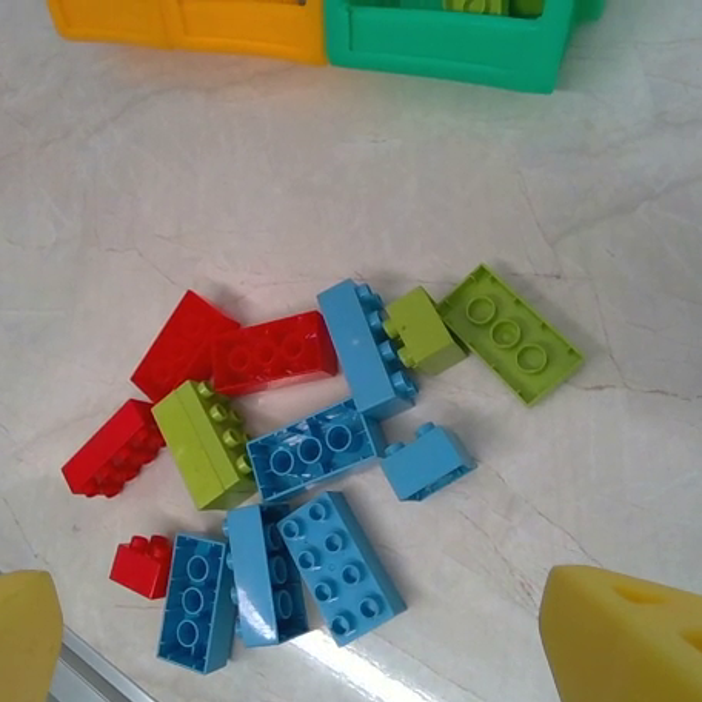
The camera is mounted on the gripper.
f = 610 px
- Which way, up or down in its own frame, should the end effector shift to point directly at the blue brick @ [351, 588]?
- For pointing at the blue brick @ [351, 588], the required vertical shift in the gripper's frame is down.
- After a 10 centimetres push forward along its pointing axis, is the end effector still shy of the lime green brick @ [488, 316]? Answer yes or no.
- Yes
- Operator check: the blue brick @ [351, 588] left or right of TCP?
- Pretty sure it's right.
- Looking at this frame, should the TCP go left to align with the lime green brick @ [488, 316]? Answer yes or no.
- No
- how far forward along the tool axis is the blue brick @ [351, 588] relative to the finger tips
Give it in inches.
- Looks like 5.3 inches.
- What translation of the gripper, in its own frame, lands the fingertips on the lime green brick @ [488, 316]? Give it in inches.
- Go 3.5 inches right, 1.0 inches down and 7.5 inches forward.
